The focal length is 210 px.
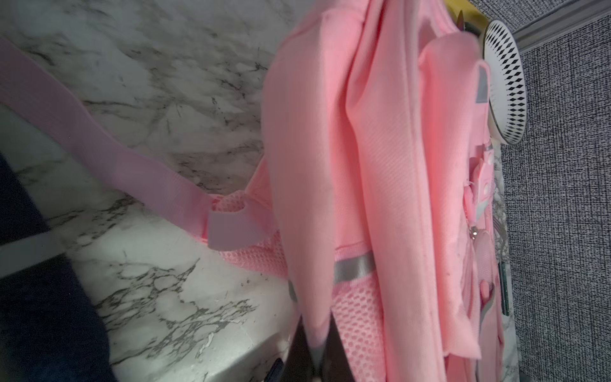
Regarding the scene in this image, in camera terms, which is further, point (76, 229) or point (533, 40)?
point (533, 40)

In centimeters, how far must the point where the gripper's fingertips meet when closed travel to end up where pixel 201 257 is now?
9.3

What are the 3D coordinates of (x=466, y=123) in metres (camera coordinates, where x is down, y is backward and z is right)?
(-0.028, -0.095, 0.070)

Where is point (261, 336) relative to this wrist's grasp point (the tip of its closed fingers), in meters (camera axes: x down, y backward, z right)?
(0.057, -0.074, -0.037)

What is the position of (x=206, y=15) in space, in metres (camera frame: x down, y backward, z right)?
(-0.120, -0.155, -0.074)

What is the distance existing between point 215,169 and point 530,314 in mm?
753

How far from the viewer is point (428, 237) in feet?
0.272

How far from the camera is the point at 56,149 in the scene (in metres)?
0.113

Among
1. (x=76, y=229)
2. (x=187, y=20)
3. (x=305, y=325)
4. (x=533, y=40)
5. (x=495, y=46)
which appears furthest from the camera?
(x=533, y=40)

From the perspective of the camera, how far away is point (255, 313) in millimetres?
167

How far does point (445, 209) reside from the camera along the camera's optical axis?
9.8 centimetres

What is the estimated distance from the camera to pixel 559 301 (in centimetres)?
46.9

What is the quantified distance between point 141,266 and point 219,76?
133mm

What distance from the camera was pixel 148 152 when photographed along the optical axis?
0.136m

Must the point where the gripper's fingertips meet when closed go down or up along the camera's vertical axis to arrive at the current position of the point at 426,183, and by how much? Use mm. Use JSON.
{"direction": "up", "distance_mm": 53}

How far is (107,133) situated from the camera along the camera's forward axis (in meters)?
0.124

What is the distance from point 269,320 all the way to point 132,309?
0.302ft

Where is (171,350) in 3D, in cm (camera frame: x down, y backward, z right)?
(9.7, -13.9, -8.9)

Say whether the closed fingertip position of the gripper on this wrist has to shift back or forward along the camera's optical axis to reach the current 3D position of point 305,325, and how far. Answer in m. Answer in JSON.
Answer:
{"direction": "back", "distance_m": 0.021}

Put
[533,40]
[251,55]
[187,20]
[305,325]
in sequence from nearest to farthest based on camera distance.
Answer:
[305,325]
[187,20]
[251,55]
[533,40]

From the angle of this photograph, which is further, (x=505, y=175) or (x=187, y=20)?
(x=505, y=175)

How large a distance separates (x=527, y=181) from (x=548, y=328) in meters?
0.318

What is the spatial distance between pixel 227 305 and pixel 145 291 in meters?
0.053

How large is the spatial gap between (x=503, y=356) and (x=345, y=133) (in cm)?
61.8

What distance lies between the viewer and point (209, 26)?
0.514 feet

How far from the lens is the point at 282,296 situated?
0.179 m

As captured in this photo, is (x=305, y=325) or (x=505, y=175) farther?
(x=505, y=175)
